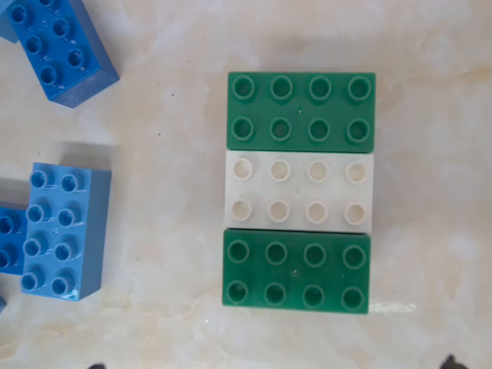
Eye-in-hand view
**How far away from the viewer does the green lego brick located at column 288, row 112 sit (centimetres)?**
About 14.6 cm from the camera.

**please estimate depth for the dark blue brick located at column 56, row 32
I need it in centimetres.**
The camera is 16.7 cm from the dark blue brick located at column 56, row 32.

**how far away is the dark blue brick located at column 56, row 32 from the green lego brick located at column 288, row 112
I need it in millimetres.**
Just about 123 mm.

